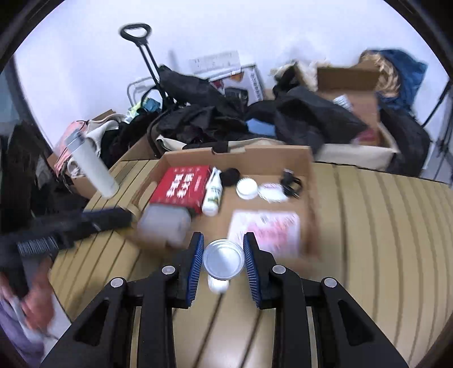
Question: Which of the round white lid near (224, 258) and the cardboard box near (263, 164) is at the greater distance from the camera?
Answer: It's the cardboard box.

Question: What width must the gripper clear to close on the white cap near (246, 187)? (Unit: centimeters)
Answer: That'd be about 3.8 centimeters.

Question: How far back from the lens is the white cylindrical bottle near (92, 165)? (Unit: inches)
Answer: The white cylindrical bottle near (92, 165) sits about 13.9 inches away.

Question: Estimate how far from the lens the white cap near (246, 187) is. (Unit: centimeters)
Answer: Looks like 30.8 centimeters.

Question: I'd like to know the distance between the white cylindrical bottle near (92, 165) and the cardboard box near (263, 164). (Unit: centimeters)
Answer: The distance is about 41.6 centimeters.

